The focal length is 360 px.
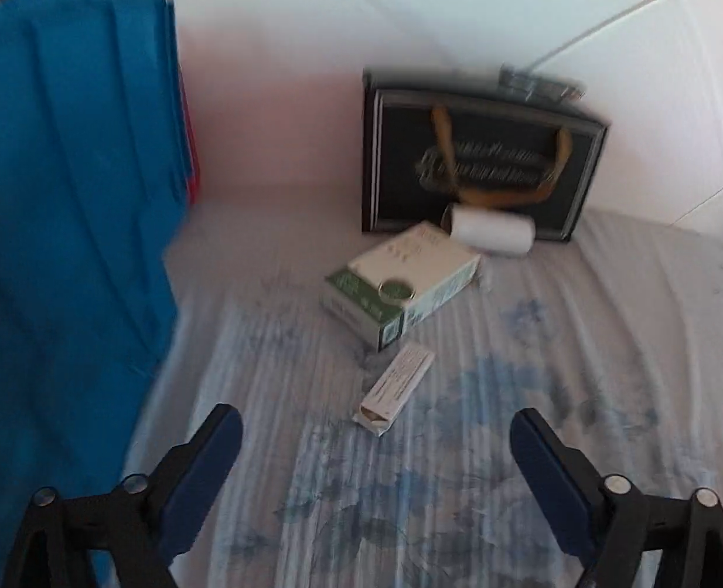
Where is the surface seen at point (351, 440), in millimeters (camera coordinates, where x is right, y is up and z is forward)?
(-7, -100, 234)

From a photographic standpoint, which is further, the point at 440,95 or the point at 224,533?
the point at 440,95

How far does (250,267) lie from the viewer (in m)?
0.363

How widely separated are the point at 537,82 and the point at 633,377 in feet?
1.090

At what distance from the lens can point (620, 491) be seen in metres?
0.058

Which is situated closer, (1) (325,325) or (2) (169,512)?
(2) (169,512)

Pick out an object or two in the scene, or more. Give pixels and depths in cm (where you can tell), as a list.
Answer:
- slim white packet (396, 387): 24.9 cm
- blue crate (34, 265)
- green-and-white carton (403, 289): 29.6 cm

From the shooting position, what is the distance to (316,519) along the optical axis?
193mm

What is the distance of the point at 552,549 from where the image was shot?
168mm

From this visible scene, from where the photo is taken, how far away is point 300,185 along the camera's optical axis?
1.599 feet

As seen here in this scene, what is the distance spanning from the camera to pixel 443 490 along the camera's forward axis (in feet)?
0.677

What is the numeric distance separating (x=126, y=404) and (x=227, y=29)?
42.3cm

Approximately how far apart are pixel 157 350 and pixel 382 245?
0.220m

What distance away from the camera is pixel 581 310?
323 mm

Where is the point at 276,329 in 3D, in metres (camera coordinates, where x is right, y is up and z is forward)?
(-0.073, -0.030, 0.305)

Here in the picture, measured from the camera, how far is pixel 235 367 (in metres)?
0.275

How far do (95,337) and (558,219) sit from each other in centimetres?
45.4

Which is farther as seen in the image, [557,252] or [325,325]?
[557,252]
